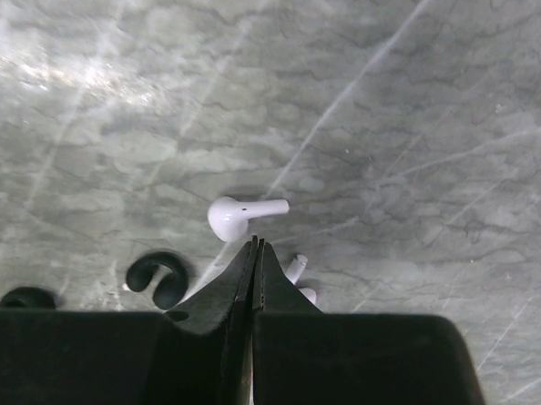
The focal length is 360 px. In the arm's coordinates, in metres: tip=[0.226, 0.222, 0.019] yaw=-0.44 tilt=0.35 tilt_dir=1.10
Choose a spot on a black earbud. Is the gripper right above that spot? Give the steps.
Black earbud: at (169, 292)
Where the gripper would land: (258, 238)
Error right in the picture ≈ -0.038 m
Error up in the picture ≈ -0.020 m
Picture right, in the arm's axes = (cos(yaw), sin(yaw)) = (cos(-0.44), sin(-0.44)) = (0.905, -0.426)
Picture up, in the arm's axes = (-sin(yaw), cos(yaw)) = (0.426, 0.905)
Move = error right × picture right + error up × picture up = -0.038 × (0.905, -0.426) + (-0.020) × (0.426, 0.905) = (-0.043, -0.002) m
Target = tip + move = (0.226, 0.222) + (-0.043, -0.002) = (0.183, 0.220) m
Distance to move = √((-0.043)² + (-0.002)²) = 0.043 m
Lined up (within 0.02 m)? 0.043 ≥ 0.02, so no
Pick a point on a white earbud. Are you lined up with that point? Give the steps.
White earbud: at (229, 215)
Where the gripper would land: (258, 238)
Error right in the picture ≈ -0.011 m
Error up in the picture ≈ 0.016 m
Picture right, in the arm's axes = (cos(yaw), sin(yaw)) = (cos(-0.44), sin(-0.44)) = (0.905, -0.426)
Picture up, in the arm's axes = (-sin(yaw), cos(yaw)) = (0.426, 0.905)
Move = error right × picture right + error up × picture up = -0.011 × (0.905, -0.426) + 0.016 × (0.426, 0.905) = (-0.003, 0.019) m
Target = tip + move = (0.226, 0.222) + (-0.003, 0.019) = (0.223, 0.241) m
Distance to move = √((-0.003)² + 0.019²) = 0.019 m
Lined up (within 0.02 m)? 0.019 < 0.02, so yes
